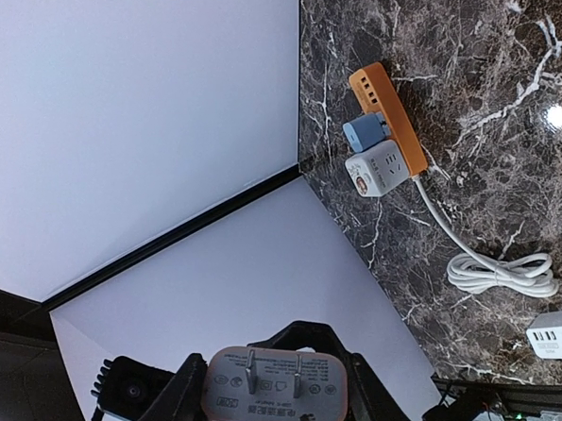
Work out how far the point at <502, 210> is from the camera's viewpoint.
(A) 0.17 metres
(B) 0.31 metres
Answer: B
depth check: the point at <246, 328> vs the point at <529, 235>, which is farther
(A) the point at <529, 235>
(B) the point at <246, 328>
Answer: B
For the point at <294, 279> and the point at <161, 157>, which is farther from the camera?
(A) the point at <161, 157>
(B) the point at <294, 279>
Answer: B
